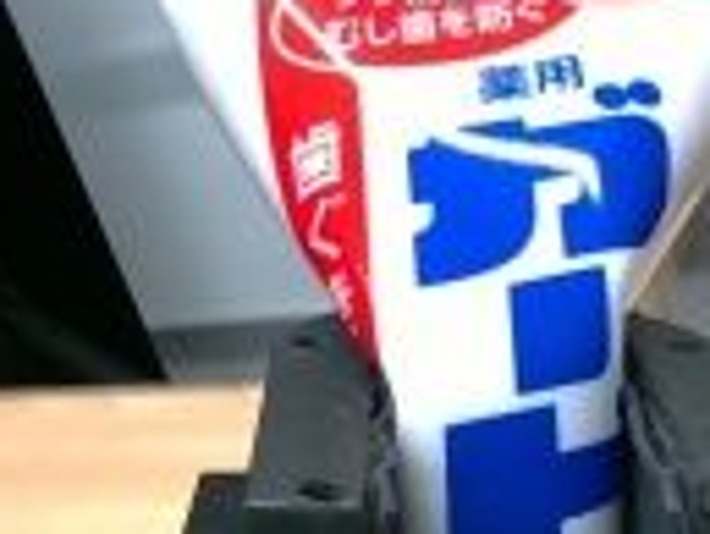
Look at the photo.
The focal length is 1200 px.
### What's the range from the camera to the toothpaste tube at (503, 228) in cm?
9.0 centimetres

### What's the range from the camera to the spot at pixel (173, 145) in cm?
153.8 centimetres

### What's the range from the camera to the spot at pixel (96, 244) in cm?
154.5 centimetres

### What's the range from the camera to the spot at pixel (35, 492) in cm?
46.6 centimetres

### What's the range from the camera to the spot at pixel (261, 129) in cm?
9.4 centimetres

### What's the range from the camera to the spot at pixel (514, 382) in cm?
8.9 centimetres

